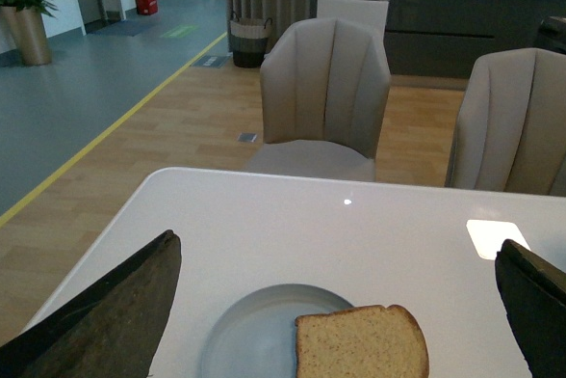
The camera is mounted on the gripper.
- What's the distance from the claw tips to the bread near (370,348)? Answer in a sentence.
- Measured from the fingertips, the bread near (370,348) is 0.369 m away.
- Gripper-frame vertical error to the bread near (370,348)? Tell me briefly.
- Move the gripper 0.313 m down.
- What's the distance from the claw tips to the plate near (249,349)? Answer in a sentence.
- Measured from the fingertips, the plate near (249,349) is 0.401 m away.
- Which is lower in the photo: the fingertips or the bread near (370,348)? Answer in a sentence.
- The bread near (370,348) is lower in the photo.
